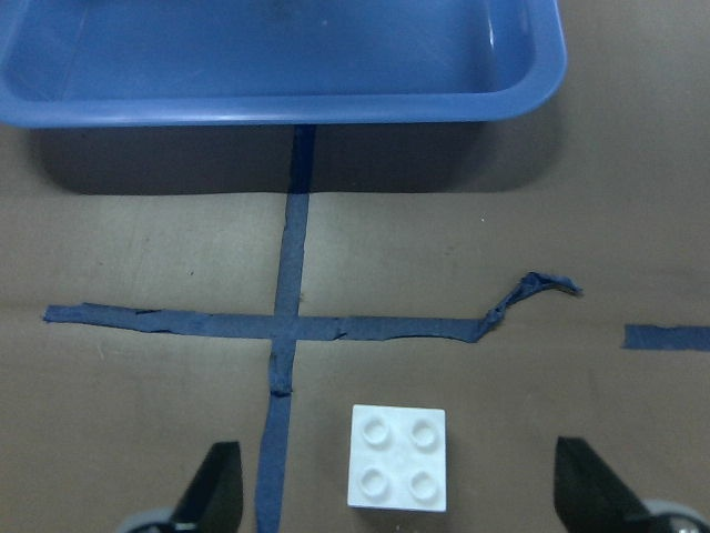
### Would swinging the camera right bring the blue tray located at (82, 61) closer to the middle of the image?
no

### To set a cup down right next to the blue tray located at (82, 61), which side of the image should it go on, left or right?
left

